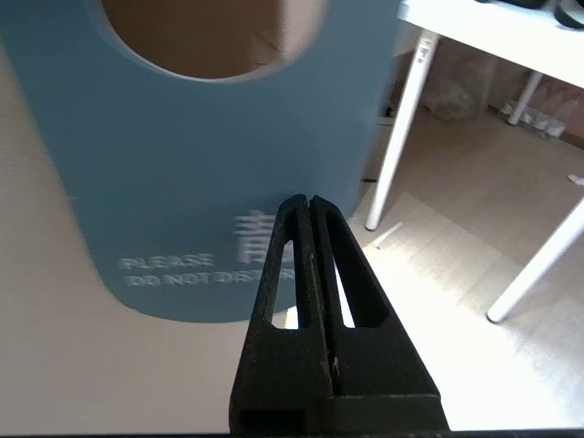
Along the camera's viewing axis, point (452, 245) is 54.8 inches out.
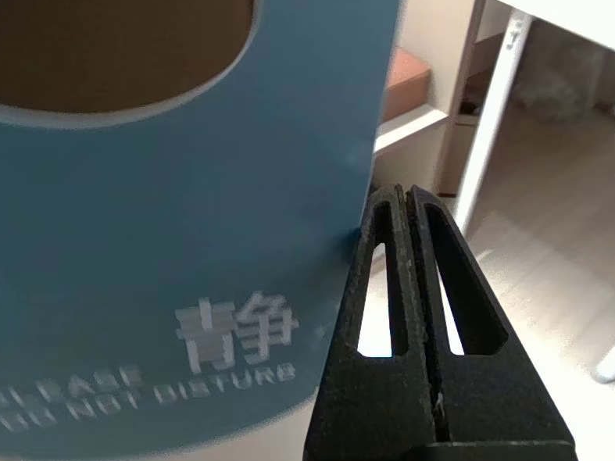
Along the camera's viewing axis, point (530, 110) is 72.9 inches out.
